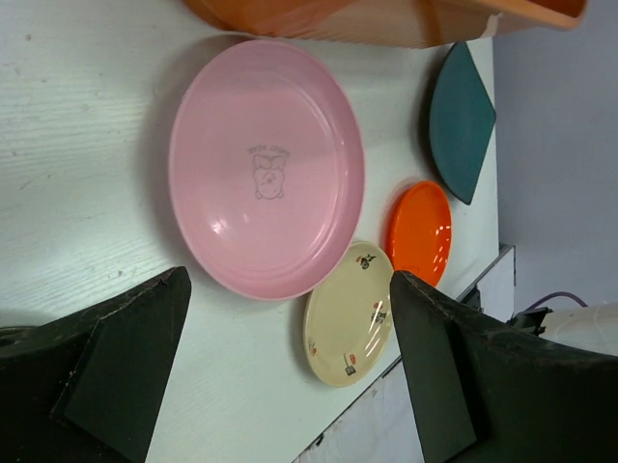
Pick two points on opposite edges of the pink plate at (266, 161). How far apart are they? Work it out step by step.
Real size ≈ 19.4 cm
Opposite edges: (266, 40), (266, 299)
Apparent size = 299 - 40 = 259 px
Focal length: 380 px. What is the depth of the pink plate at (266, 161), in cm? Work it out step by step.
Depth = focal length × real size / apparent size = 380 × 19.4 / 259 = 28.5 cm
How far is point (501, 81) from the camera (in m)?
0.682
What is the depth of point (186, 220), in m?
0.256
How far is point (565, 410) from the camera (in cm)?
5.3
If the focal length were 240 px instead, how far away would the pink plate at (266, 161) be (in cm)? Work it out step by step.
Depth = focal length × real size / apparent size = 240 × 19.4 / 259 = 18.0 cm
